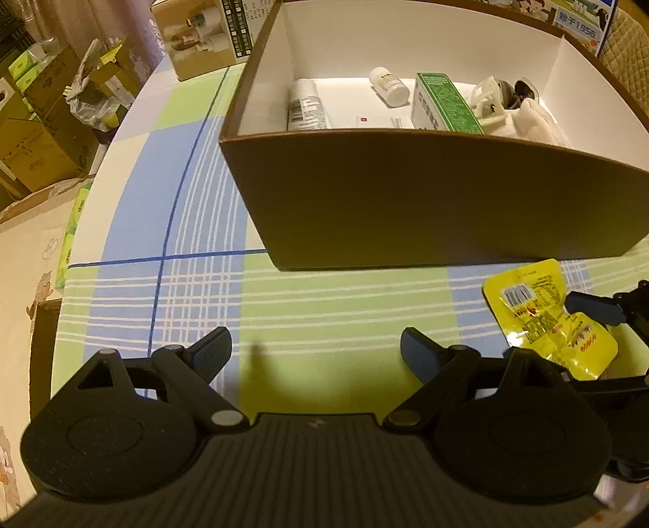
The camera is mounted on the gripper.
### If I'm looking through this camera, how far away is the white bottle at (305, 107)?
259 mm.

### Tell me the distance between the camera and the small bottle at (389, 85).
266 mm.

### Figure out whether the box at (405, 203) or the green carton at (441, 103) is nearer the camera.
The box.

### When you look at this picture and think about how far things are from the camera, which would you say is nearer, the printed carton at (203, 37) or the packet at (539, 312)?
The packet.

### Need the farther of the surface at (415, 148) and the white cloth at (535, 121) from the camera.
The white cloth at (535, 121).

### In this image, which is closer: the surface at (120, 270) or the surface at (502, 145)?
The surface at (502, 145).

